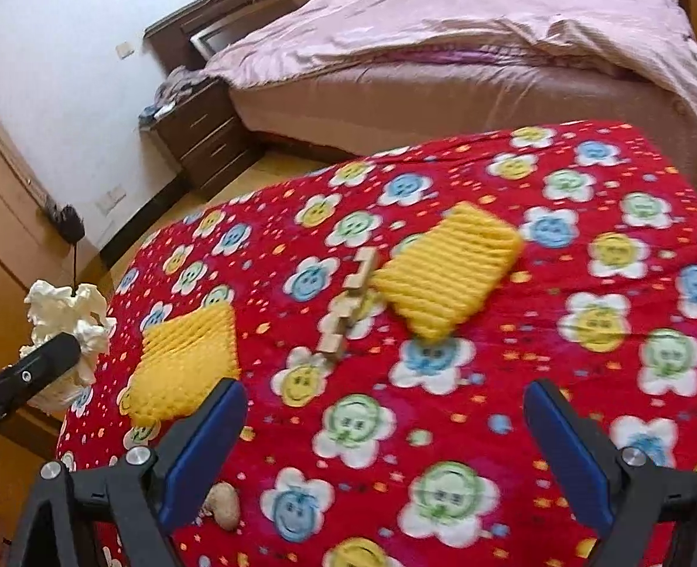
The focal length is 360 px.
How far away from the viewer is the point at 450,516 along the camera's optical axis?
0.122 m

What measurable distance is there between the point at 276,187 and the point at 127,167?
1.816 m

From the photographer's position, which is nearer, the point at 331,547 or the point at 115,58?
the point at 331,547

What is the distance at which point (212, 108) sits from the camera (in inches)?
59.75

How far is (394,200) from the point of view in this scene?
0.266 metres

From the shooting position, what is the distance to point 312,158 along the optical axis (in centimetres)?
150.7

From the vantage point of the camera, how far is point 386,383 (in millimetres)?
175

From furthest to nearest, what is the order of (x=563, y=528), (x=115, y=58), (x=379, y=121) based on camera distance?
(x=115, y=58) > (x=379, y=121) > (x=563, y=528)

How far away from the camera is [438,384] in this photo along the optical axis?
0.537 feet

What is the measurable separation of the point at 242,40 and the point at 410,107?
1334mm

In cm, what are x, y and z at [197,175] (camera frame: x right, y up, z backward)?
(-76.2, 53.1, -163.2)

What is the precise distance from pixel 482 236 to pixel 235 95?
1685 mm

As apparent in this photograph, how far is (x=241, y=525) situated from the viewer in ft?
0.492

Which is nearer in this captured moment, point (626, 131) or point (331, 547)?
point (331, 547)

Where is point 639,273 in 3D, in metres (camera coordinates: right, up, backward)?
(0.159, 0.005, -0.150)

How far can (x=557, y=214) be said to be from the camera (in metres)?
0.200

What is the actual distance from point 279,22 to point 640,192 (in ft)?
6.906

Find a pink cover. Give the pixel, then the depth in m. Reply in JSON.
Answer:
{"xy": [470, 38], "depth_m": 0.675}
